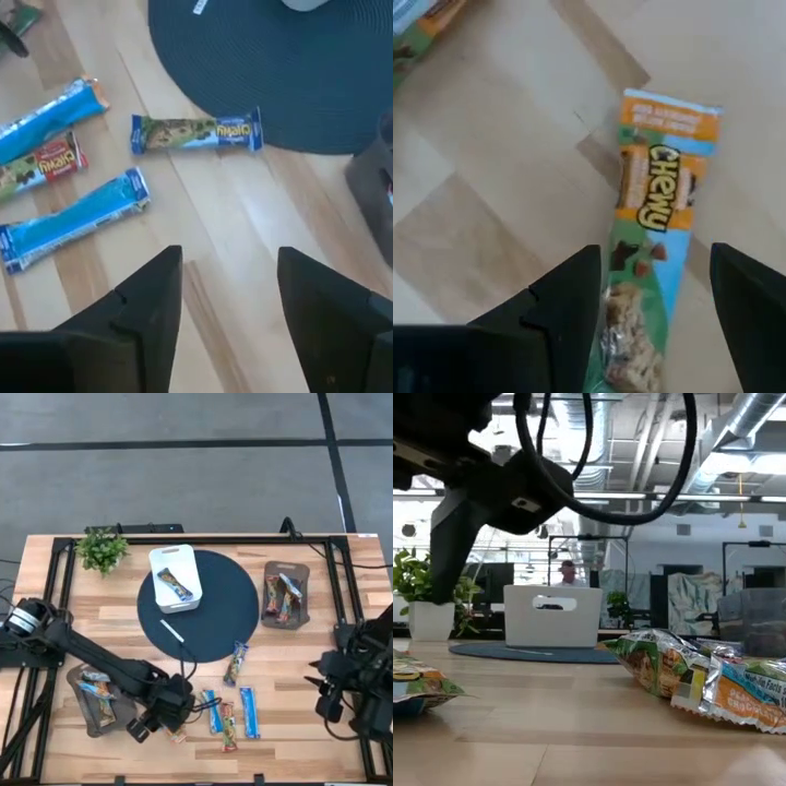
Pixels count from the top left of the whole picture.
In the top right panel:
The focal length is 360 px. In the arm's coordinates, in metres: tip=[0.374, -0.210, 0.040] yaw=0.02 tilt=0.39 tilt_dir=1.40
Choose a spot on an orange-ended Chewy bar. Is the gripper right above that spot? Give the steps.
Orange-ended Chewy bar: pixel (650, 257)
Going straight down, the gripper lands at: (646, 252)
Error right in the image ≈ 0.001 m
Error up in the image ≈ -0.002 m
Image right, in the arm's axes = (cos(yaw), sin(yaw)) = (cos(0.02), sin(0.02)) = (1.000, 0.020)
Image up, in the arm's axes = (-sin(yaw), cos(yaw)) = (-0.020, 1.000)
Move = error right × image right + error up × image up = 0.001 × (1.000, 0.020) + (-0.002) × (-0.020, 1.000) = (0.001, -0.002) m
Goal = tip + move = (0.374, -0.210) + (0.001, -0.002) = (0.375, -0.212) m
Distance to move = √(0.001² + (-0.002)²) = 0.002 m
Lined up (within 0.02 m)? 0.002 < 0.02, so yes
